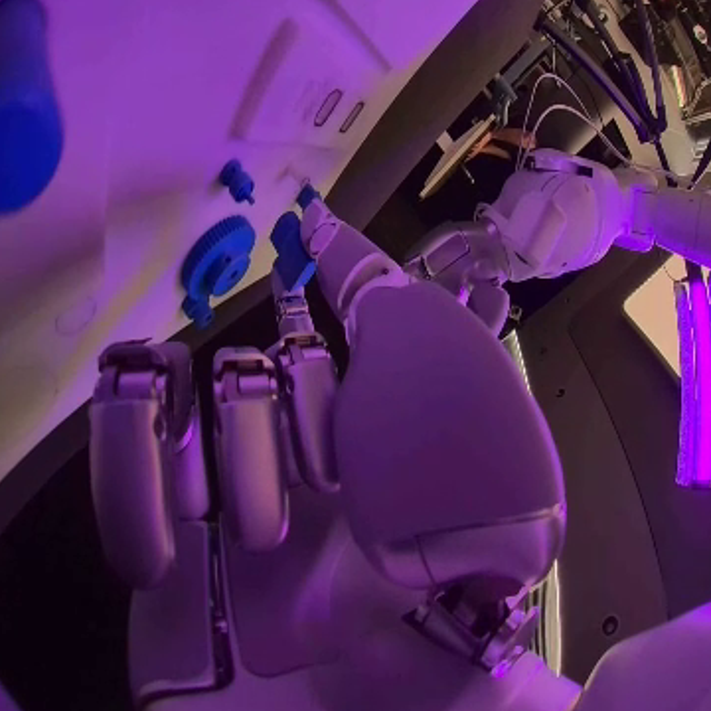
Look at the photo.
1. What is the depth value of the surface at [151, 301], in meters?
0.140 meters
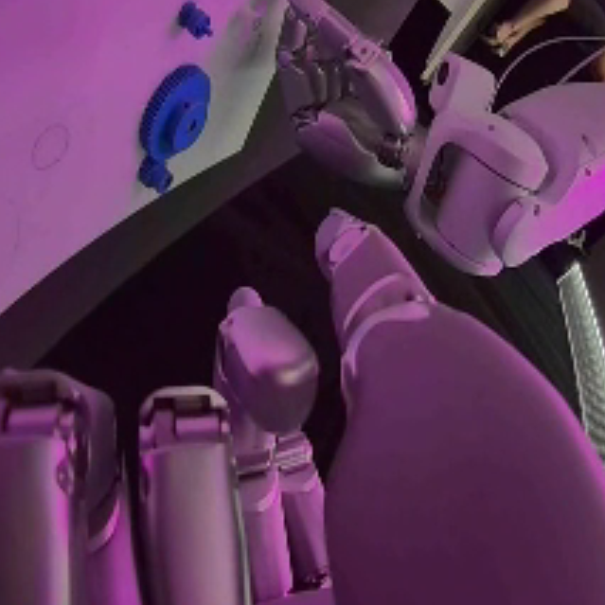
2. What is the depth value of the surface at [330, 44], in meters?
0.257 meters
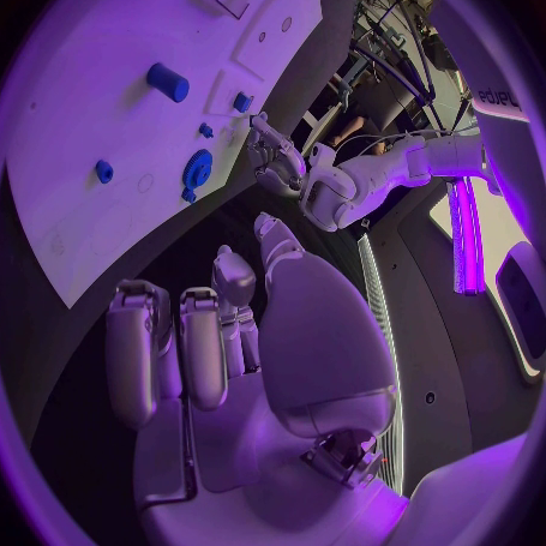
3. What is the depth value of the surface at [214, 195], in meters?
0.403 meters
